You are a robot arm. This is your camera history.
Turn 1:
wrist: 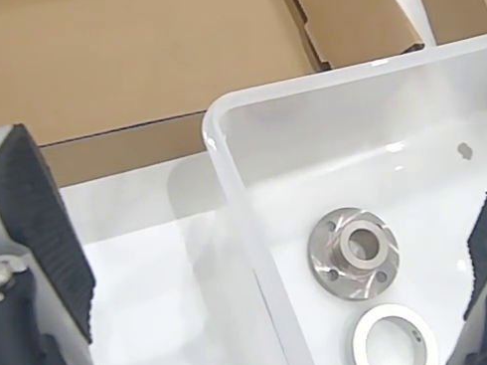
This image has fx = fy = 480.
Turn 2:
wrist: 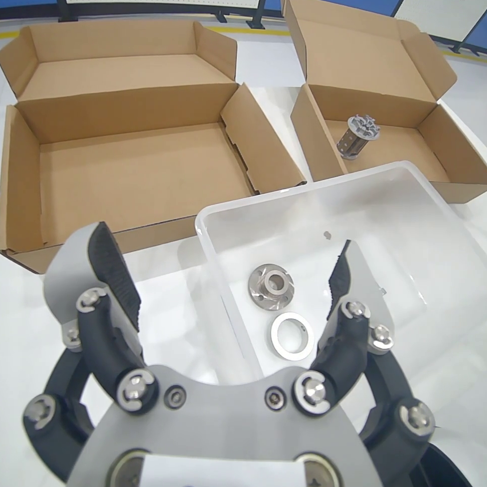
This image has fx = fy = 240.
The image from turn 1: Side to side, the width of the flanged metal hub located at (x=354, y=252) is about 5.5 centimeters.
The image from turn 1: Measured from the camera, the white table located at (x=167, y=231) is 29.6 centimeters away.
